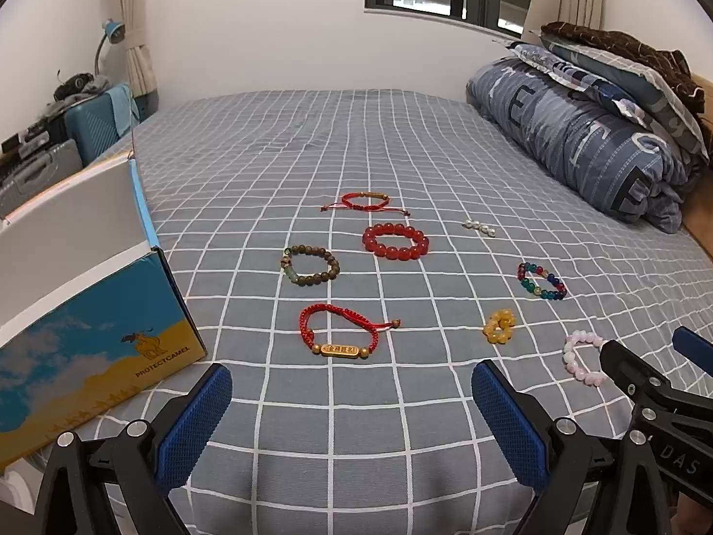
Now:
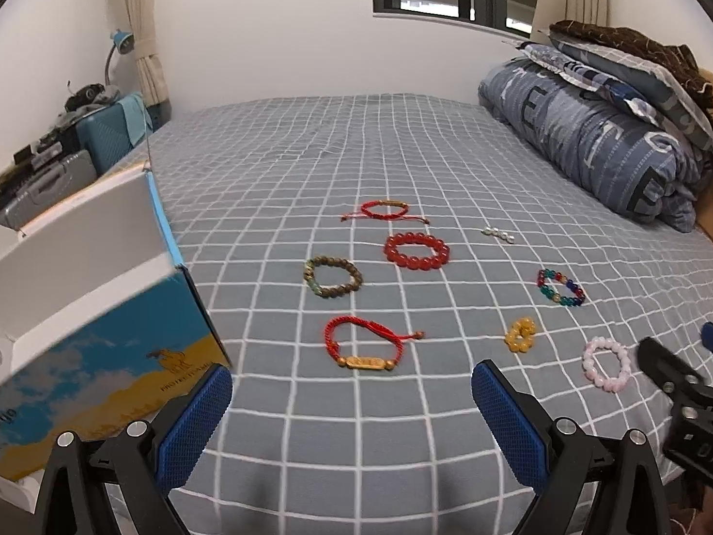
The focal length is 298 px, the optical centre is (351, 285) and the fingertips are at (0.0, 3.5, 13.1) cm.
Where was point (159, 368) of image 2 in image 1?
[134, 352]
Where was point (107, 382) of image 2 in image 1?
[83, 366]
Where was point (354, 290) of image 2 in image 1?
[331, 278]
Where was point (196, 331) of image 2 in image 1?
[171, 315]
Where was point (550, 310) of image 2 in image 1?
[530, 303]
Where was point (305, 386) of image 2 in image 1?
[279, 373]
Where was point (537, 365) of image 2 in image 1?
[516, 357]
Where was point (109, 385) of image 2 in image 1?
[85, 369]
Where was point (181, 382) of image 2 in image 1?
[156, 368]
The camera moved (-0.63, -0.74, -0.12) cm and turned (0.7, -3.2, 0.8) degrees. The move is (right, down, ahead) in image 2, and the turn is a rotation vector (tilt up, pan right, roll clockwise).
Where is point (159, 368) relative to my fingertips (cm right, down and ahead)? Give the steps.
Same point in image 1: (134, 352)
Lens distortion: large, but it mostly cancels out here
With the camera's turn undone = (134, 352) rotated by (-0.7, 3.2, -0.8) degrees = (159, 356)
Shift in y = 356 - 368 = -12 px
Pixels from centre = 356 - 285 = 71 px
Depth = (focal length × move down - pixels from centre × move ahead) / shift = (298 × (-0.74) - 71 × (-0.12)) / (-12) = (-220.52 - (-8.52)) / (-12) = -212 / (-12) = 17.7 cm
Right of the camera ≈ -13.8 cm
Down from the camera ≈ 6.0 cm
Offset = (right, down, depth) - fingertips = (-13.8, 6.0, 17.7) - (0.0, 3.5, 13.1) = (-13.8, 2.5, 4.6) cm
Would the fingertips close on that exact spot? no
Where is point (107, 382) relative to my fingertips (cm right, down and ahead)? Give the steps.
Same point in image 1: (83, 366)
Lens distortion: too large to triangulate
Estimated depth ≈ 14.9 cm
Right of the camera ≈ -17.1 cm
Down from the camera ≈ 6.9 cm
Offset = (right, down, depth) - fingertips = (-17.1, 6.9, 14.9) - (0.0, 3.5, 13.1) = (-17.1, 3.4, 1.8) cm
Would the fingertips close on that exact spot? no
